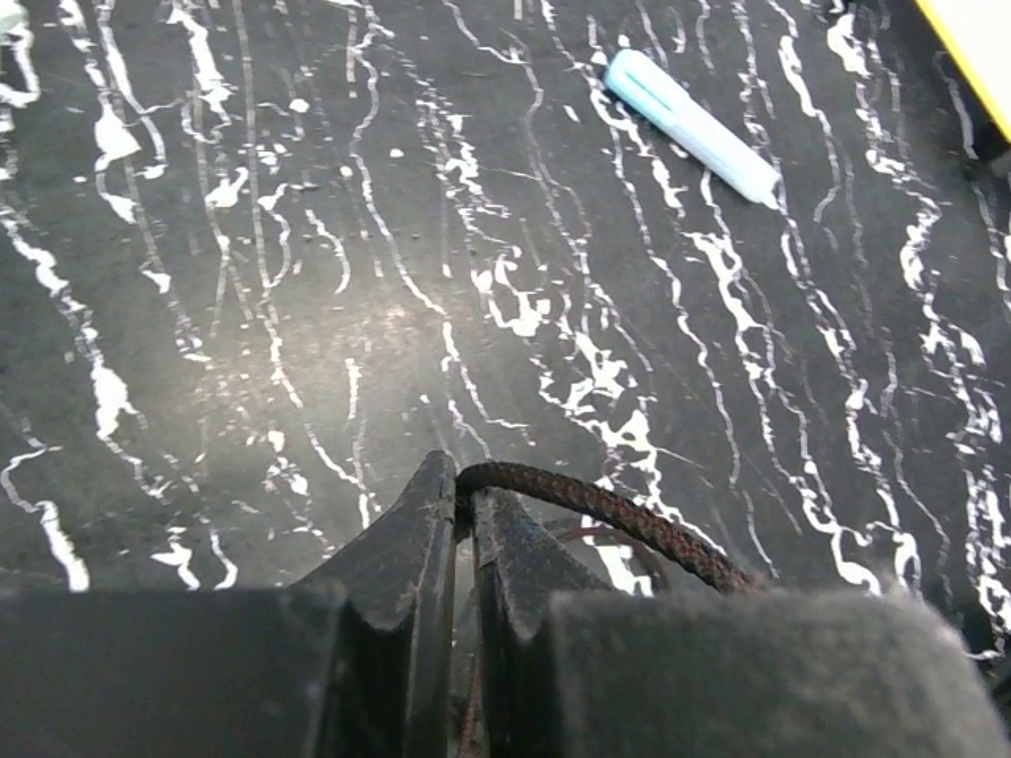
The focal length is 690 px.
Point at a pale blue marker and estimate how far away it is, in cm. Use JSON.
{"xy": [694, 123], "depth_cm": 37.7}
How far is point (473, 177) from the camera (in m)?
0.342
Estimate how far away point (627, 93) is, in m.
0.369
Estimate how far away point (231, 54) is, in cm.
30.5
